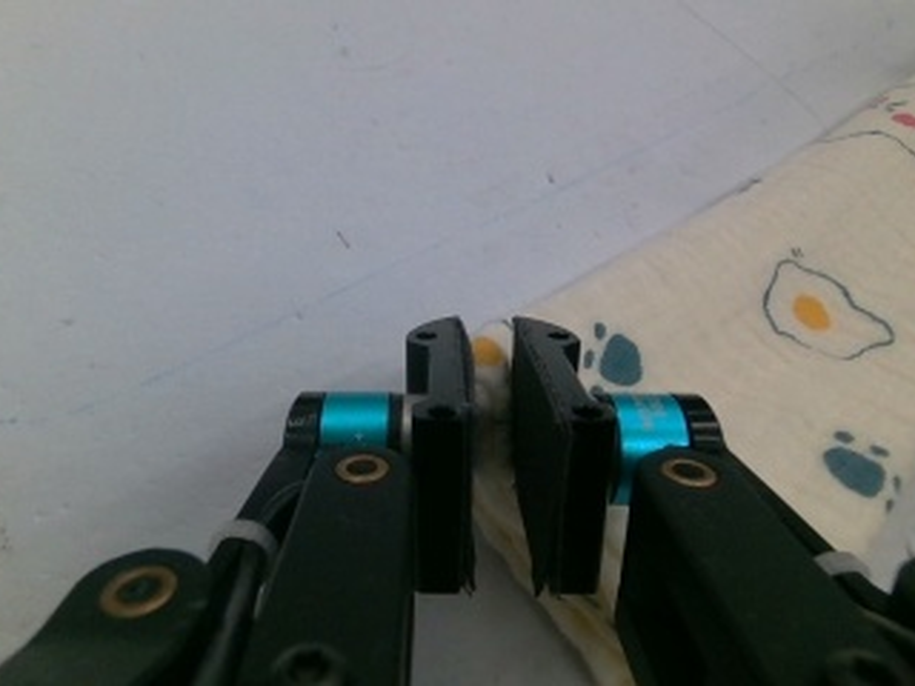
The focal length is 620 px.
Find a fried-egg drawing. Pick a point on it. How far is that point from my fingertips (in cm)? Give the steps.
Where the fingertips would meet: pixel (479, 384), depth ~ 11.4 cm
Fried-egg drawing: pixel (819, 318), depth ~ 13.4 cm
Forward = object depth - fingertip depth = 13.4 - 11.4 = 2.0 cm
Right of the fingertips ~ 7.6 cm
Down from the fingertips ~ -1.3 cm
Distance = sqrt(forward**2 + right**2 + down**2) = sqrt(2.0**2 + 7.6**2 + (-1.3)**2) = 8.0 cm
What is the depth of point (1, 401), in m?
0.11
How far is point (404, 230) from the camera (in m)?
0.15
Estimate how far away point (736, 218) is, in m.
0.15
